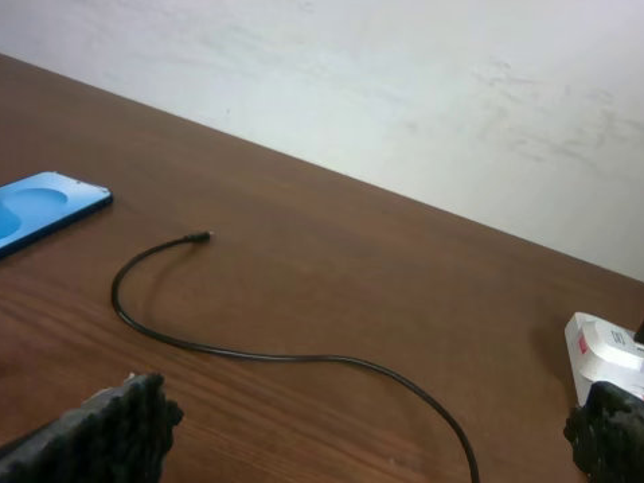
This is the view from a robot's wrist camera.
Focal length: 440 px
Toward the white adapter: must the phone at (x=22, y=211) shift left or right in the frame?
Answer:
Right
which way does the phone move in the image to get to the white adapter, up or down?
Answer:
Down
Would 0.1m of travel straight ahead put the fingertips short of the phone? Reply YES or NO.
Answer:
YES
